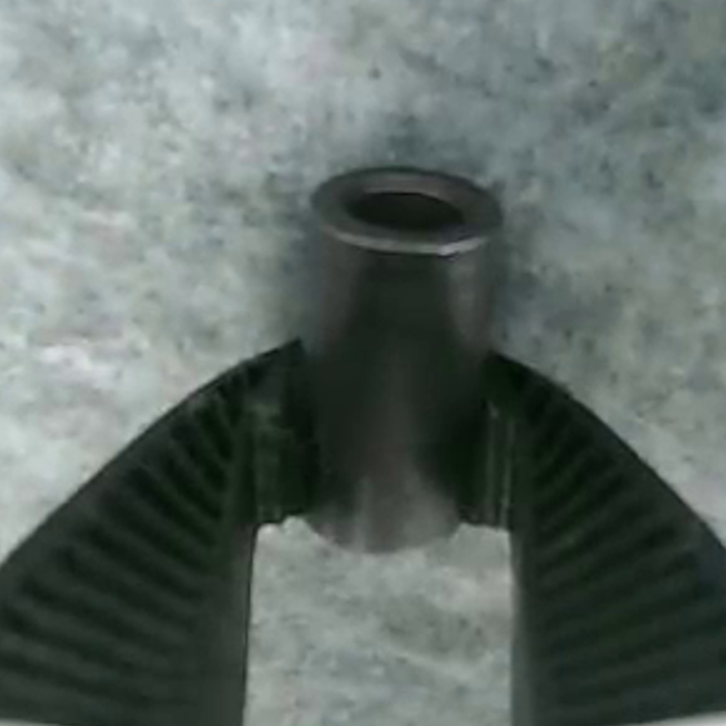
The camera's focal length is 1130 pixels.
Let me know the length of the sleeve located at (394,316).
3.9 cm
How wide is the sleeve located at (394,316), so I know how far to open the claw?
1.7 cm
